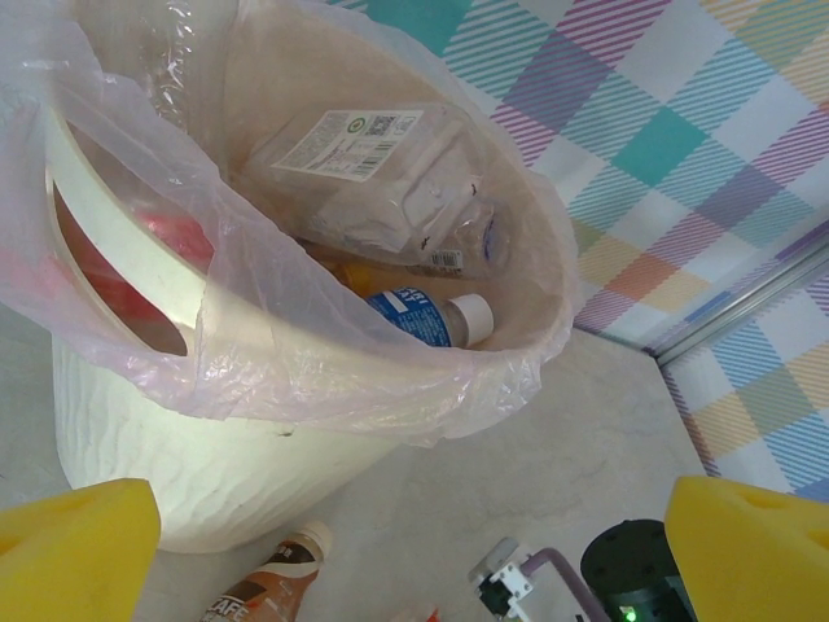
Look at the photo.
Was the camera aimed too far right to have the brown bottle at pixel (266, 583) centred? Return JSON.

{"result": "yes"}

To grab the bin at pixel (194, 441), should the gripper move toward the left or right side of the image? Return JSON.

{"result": "left"}

